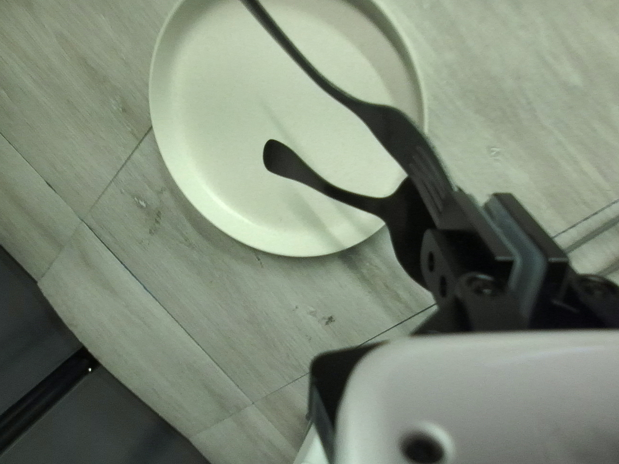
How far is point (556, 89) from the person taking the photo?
355 millimetres

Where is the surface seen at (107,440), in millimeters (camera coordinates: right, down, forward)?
(-287, 296, 673)

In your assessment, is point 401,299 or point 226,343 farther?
point 226,343

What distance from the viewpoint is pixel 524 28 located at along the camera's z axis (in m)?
0.347

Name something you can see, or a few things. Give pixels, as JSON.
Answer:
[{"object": "black fork", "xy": [389, 128]}]

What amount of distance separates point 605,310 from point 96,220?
1.876 ft

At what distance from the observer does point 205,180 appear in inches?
19.28

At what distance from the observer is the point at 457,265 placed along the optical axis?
0.130m

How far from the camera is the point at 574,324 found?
11.7 cm

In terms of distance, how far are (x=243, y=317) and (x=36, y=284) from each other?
35.1 centimetres

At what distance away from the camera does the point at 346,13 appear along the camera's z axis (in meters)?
0.376

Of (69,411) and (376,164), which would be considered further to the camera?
(69,411)

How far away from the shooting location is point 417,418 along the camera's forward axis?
7.0 cm

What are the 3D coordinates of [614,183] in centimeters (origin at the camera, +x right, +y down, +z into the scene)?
(22.5, -3.6, 36.7)

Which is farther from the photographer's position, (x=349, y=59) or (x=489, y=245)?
(x=349, y=59)

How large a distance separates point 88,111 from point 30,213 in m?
0.196

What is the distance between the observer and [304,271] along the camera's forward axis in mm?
498

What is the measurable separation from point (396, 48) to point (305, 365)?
1.145 ft
